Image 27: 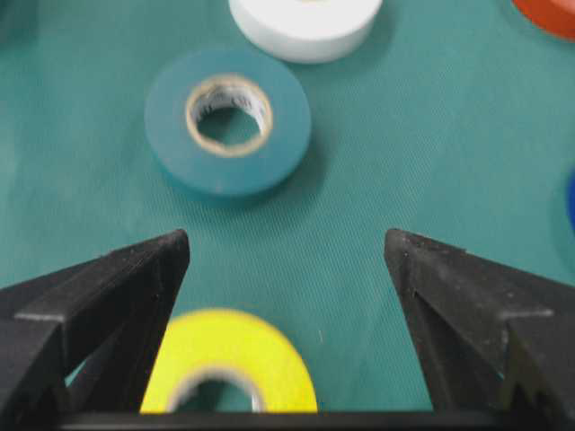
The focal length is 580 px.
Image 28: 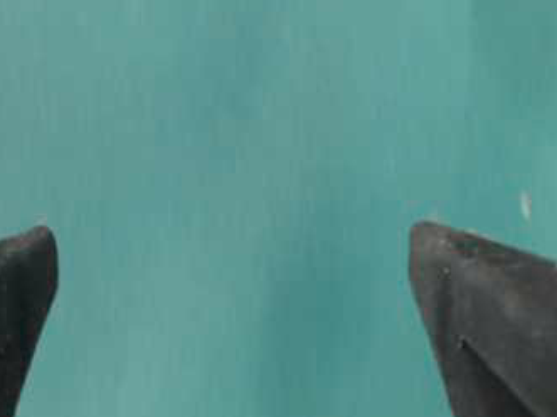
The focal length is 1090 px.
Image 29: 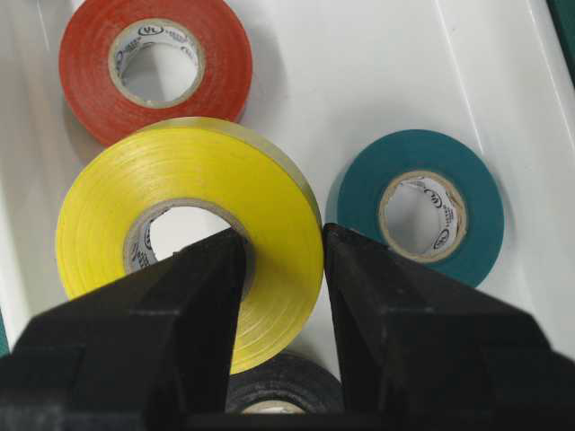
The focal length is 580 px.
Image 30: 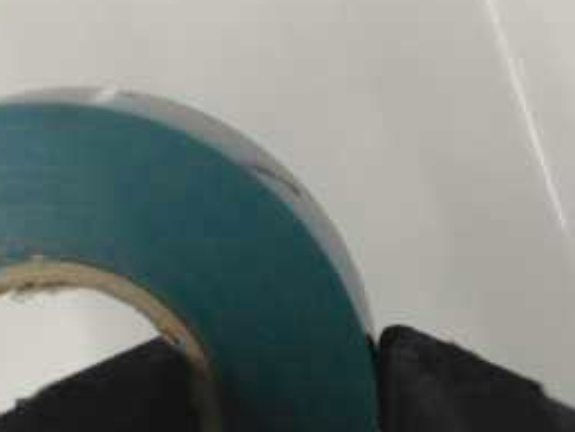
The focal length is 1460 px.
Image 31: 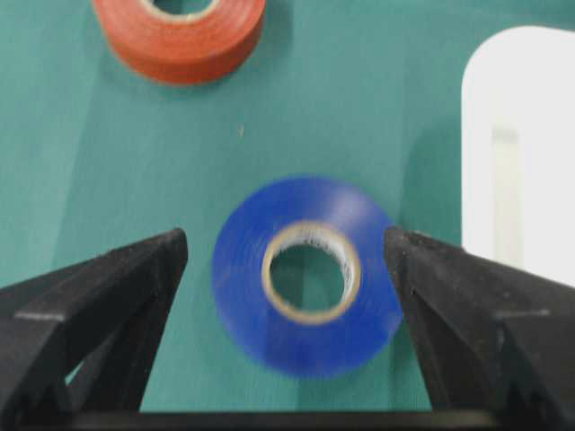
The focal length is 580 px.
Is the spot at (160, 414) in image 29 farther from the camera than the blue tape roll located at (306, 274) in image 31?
No
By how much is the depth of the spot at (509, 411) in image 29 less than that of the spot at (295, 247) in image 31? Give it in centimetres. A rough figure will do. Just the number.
16
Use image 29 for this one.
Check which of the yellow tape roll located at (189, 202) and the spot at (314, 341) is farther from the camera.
spot at (314, 341)
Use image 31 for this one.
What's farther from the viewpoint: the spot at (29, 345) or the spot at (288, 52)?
spot at (288, 52)
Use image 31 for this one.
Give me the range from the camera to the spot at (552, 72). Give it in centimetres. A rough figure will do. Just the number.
24
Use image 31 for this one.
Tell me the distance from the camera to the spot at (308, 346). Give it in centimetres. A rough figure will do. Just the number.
21
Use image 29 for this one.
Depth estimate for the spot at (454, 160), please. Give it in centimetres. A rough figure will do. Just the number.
24
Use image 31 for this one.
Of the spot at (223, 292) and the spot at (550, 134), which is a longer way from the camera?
spot at (550, 134)
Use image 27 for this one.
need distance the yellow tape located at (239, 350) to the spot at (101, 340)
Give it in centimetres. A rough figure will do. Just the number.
12
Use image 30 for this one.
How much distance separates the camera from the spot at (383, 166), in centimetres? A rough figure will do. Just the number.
25
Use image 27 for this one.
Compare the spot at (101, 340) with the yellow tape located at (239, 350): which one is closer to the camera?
spot at (101, 340)
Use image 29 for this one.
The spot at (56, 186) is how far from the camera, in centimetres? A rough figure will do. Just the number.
23
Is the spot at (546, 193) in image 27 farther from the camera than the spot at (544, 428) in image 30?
Yes
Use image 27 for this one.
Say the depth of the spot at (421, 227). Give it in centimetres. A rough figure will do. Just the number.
27
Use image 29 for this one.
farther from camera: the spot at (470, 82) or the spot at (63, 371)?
spot at (470, 82)
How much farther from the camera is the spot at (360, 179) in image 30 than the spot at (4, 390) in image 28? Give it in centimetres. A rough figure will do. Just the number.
12
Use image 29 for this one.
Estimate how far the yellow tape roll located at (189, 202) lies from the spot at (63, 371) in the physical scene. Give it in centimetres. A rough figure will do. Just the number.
6
